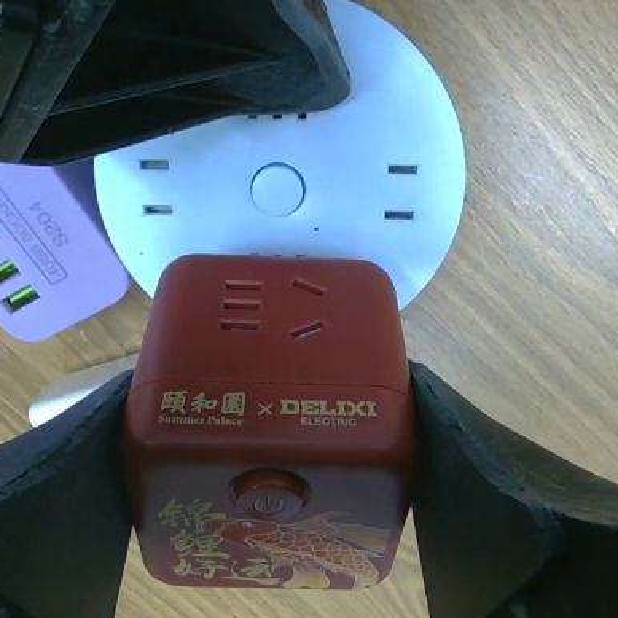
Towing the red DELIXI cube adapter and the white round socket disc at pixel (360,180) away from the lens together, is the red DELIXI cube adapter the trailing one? Yes.
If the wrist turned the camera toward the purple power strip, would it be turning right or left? Left.
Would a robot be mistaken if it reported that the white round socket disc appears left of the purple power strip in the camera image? Yes.
